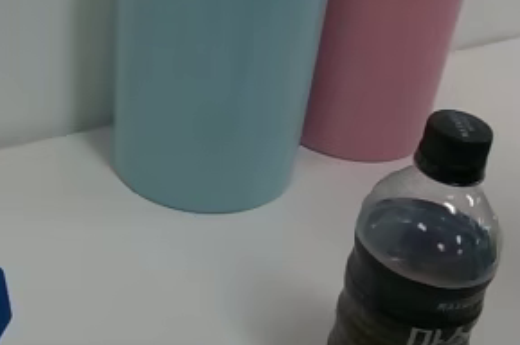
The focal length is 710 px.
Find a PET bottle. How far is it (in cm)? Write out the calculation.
Location: (409, 297)
Edges: (346, 267), (483, 300)
Span in the image = sqrt((483 - 346)^2 + (300 - 267)^2) = 141 px
Actual span: about 6.5 cm
Distance from the camera = focal length * actual span / span in the image = 710 * 6.5 / 141 = 32.7 cm
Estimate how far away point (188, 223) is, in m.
0.521
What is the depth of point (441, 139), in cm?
30.4
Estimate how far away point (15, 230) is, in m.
0.487
